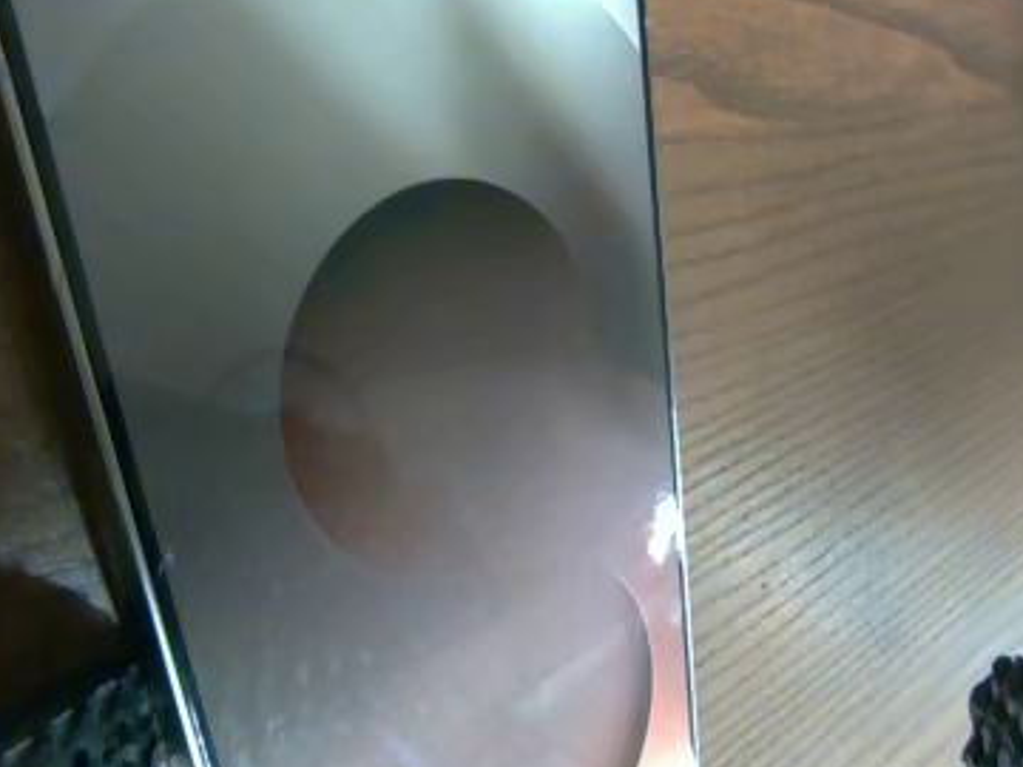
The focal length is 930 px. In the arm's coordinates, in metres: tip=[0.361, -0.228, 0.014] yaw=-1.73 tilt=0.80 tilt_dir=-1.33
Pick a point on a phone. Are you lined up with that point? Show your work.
Phone: at (319, 72)
Going straight down, the gripper lands at: (435, 644)
Offset right in the picture ≈ -0.013 m
Offset up in the picture ≈ 0.064 m
Picture right, in the arm's axes = (cos(yaw), sin(yaw)) = (cos(-1.73), sin(-1.73)) = (-0.159, -0.987)
Picture up, in the arm's axes = (-sin(yaw), cos(yaw)) = (0.987, -0.159)
Move = offset right × picture right + offset up × picture up = -0.013 × (-0.159, -0.987) + 0.064 × (0.987, -0.159) = (0.065, 0.003) m
New position = tip + move = (0.361, -0.228) + (0.065, 0.003) = (0.426, -0.225) m
Length of the move = √(0.065² + 0.003²) = 0.065 m
Lined up (within 0.02 m)? 0.065 ≥ 0.02, so no
